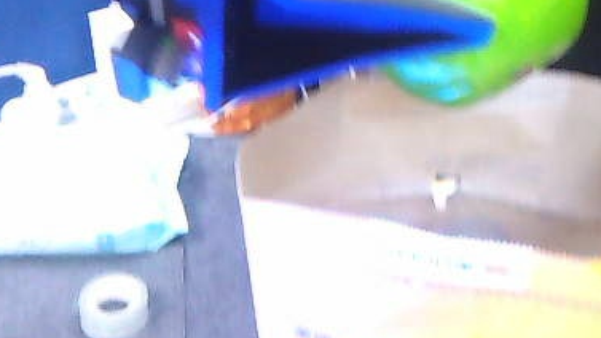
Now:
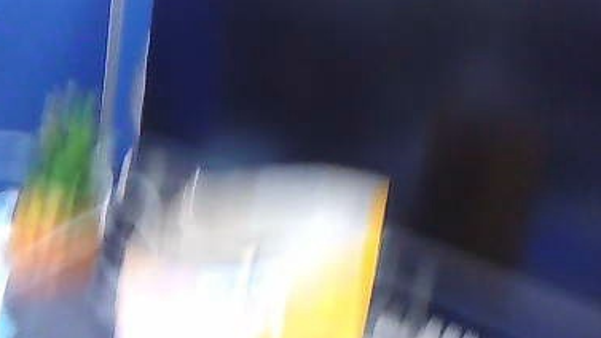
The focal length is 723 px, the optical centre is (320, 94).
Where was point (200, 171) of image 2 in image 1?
hidden
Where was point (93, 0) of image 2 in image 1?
out of view
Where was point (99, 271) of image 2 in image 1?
hidden
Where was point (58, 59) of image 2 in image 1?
out of view
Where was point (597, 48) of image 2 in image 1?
out of view
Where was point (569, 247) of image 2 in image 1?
out of view
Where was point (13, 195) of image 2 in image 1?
hidden
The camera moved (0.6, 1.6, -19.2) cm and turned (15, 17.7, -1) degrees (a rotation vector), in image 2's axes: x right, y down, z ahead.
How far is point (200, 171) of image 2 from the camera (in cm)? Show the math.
In image 1: hidden, so can't triangulate
Estimated depth ≈ 78.3 cm
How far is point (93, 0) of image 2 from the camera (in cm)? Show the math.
In image 1: out of view, so can't triangulate
Estimated depth ≈ 100.7 cm
